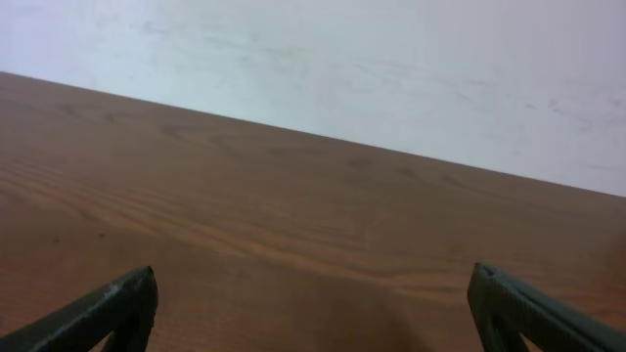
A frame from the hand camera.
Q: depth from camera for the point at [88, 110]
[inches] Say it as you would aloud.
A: twenty-two inches
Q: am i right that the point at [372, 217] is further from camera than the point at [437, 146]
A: no
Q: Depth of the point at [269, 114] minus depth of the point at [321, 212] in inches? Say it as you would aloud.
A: eight inches
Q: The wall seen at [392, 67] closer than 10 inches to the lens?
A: no
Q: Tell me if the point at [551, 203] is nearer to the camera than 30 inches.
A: yes
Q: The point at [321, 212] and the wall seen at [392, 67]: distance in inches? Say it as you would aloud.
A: eleven inches
